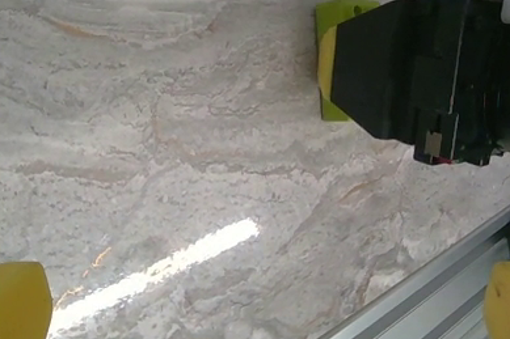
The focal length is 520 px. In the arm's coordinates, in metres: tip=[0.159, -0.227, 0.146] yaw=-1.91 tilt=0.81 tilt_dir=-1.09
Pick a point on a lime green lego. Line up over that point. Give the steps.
Lime green lego: at (329, 12)
Where the gripper would land: (69, 218)
Offset right in the picture ≈ 0.129 m
Offset up in the picture ≈ 0.102 m
Picture right, in the arm's axes = (cos(yaw), sin(yaw)) = (cos(-1.91), sin(-1.91)) = (-0.333, -0.943)
Picture up, in the arm's axes = (-sin(yaw), cos(yaw)) = (0.943, -0.333)
Move = offset right * picture right + offset up * picture up = 0.129 * (-0.333, -0.943) + 0.102 * (0.943, -0.333) = (0.053, -0.156) m
Target = tip + move = (0.159, -0.227) + (0.053, -0.156) = (0.212, -0.383) m
Distance to move = sqrt(0.053^2 + (-0.156)^2) = 0.165 m
Already lined up (within 0.02 m)? 0.165 >= 0.02, so no
